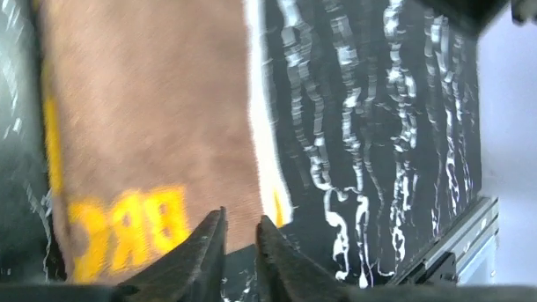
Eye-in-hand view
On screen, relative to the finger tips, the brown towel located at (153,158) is higher.
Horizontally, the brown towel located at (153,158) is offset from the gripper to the left.
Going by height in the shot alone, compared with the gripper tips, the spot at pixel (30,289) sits lower.
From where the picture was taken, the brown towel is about 7.7 inches away.
